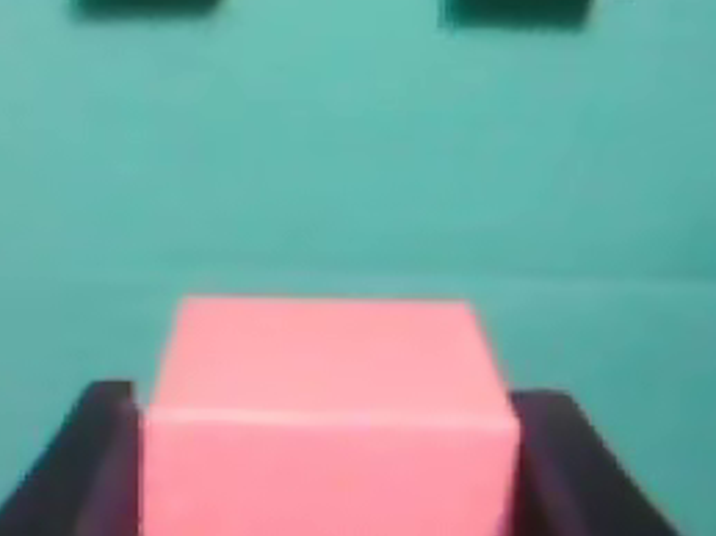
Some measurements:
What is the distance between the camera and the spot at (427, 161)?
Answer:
approximately 297 millimetres
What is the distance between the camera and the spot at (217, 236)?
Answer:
approximately 300 millimetres
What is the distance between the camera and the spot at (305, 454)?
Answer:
approximately 109 millimetres
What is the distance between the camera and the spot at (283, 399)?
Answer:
approximately 112 millimetres
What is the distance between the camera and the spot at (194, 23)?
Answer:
approximately 292 millimetres
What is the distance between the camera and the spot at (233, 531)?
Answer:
approximately 111 millimetres
